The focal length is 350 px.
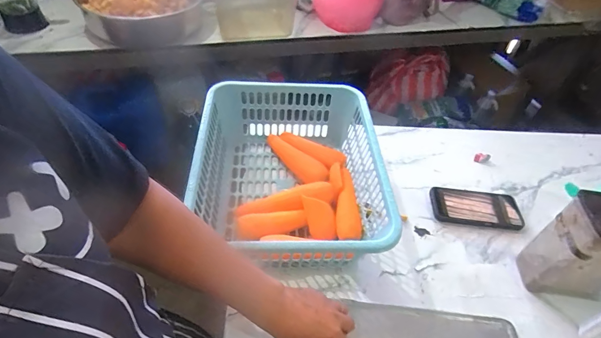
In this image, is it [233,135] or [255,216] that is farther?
[233,135]

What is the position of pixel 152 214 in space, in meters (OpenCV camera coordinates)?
(-0.156, 0.048, 0.367)

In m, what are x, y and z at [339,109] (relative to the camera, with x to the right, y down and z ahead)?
(0.083, -0.128, 0.750)

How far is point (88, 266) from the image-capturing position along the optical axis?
0.632 feet

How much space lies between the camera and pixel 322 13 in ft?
4.17

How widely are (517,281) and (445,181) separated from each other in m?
0.23

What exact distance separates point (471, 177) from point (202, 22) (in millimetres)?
935

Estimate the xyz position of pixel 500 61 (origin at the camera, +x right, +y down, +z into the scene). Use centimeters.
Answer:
(114.8, -61.8, 203.5)

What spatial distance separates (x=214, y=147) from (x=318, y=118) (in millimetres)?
245

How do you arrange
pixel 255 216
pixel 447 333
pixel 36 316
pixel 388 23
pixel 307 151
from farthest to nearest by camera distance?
pixel 388 23
pixel 307 151
pixel 255 216
pixel 447 333
pixel 36 316

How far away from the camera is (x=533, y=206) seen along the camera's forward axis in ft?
2.34

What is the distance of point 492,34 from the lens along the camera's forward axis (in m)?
1.30

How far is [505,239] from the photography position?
649 millimetres

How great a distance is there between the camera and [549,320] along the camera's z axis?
53.6 cm

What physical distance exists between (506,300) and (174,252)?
514 millimetres

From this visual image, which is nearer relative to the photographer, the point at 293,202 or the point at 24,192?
the point at 24,192

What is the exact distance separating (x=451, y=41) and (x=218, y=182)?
1098 mm

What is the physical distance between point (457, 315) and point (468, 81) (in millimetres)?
1608

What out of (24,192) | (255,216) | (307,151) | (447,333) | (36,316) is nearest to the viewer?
(36,316)

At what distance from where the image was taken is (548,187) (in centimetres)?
72.4

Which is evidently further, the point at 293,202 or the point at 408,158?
the point at 408,158

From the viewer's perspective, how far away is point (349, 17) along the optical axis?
126.1 cm

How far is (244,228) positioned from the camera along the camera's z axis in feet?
1.97
